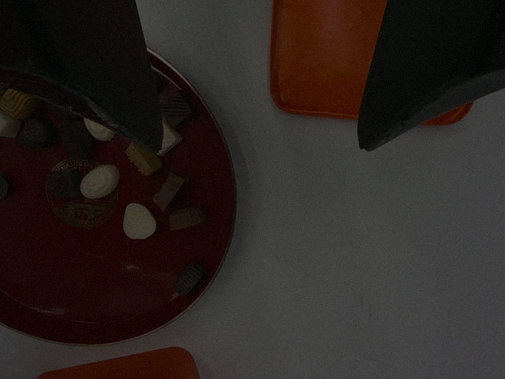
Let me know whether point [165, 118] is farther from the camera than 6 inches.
Yes.

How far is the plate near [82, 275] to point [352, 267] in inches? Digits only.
10.9

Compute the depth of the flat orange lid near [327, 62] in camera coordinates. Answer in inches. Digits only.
11.9

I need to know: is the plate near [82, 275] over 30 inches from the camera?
No.

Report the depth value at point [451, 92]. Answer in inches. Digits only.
3.3

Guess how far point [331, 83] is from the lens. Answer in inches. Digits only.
12.1

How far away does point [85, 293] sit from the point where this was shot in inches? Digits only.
13.9

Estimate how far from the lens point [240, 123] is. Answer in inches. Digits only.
12.6

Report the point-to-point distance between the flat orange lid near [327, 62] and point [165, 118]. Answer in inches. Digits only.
6.0

